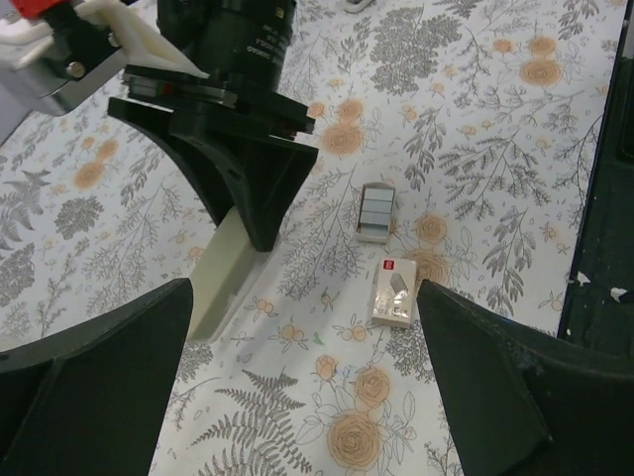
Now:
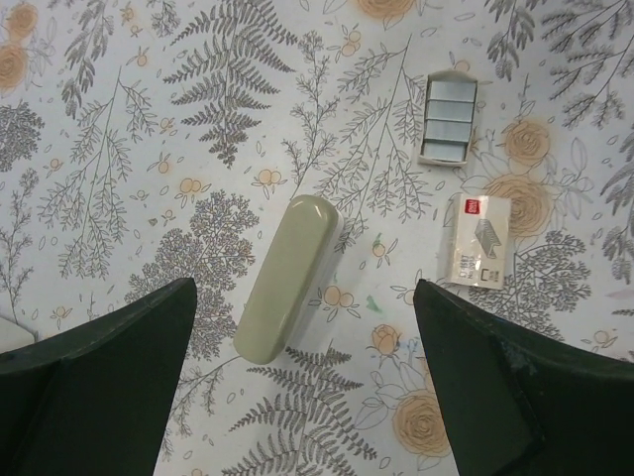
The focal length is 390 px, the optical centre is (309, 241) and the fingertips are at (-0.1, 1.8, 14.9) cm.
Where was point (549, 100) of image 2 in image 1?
[445, 203]
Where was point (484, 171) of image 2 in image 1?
[402, 246]
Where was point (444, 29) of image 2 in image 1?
[377, 160]
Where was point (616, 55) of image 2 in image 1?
[486, 178]
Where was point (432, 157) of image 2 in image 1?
[365, 235]
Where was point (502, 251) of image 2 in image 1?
[409, 296]
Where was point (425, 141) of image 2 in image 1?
[360, 224]
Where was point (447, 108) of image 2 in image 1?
[375, 204]
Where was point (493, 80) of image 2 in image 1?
[408, 190]
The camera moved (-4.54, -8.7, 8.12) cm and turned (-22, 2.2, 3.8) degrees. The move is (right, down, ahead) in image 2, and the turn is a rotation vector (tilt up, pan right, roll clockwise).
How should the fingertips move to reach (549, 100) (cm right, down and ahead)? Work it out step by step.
Same point in image 1: (445, 203)
Lens distortion: small
Corrected for the turn = (445, 203) rotated by (22, -2.2, -3.8) degrees = (436, 29)
Parallax in x = 436 - 549 = -113 px
Pixels from centre = 436 - 309 = 127 px
Depth = (focal length × move right - pixels from centre × move ahead) / parallax = (390 × (-4.54) - 127 × 8.12) / (-113) = (-1770.6 - 1031.24) / (-113) = -2801.84 / (-113) = 24.8 cm
Right of the camera ≈ 15.5 cm
Down from the camera ≈ -9.1 cm
From the fingertips = (right, down, depth) - fingertips = (15.5, -9.1, 24.8) - (-0.1, 1.8, 14.9) = (15.6, -10.9, 9.9) cm
Between the fingers? no
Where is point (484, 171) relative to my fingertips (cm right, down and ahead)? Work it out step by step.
Same point in image 1: (402, 246)
Lens distortion: small
Corrected for the turn = (402, 246) rotated by (22, -2.2, -3.8) degrees = (387, 84)
Parallax in x = 387 - 484 = -97 px
Pixels from centre = 387 - 309 = 78 px
Depth = (focal length × move right - pixels from centre × move ahead) / parallax = (390 × (-4.54) - 78 × 8.12) / (-97) = (-1770.6 - 633.36) / (-97) = -2403.96 / (-97) = 24.8 cm
Right of the camera = (x - centre x) × depth / focal length = (484 - 309) × 24.8 / 390 = 11.1 cm
Down from the camera = (y - centre y) × depth / focal length = (171 - 241) × 24.8 / 390 = -4.5 cm
From the fingertips = (right, down, depth) - fingertips = (11.1, -4.5, 24.8) - (-0.1, 1.8, 14.9) = (11.2, -6.3, 9.9) cm
Between the fingers? no
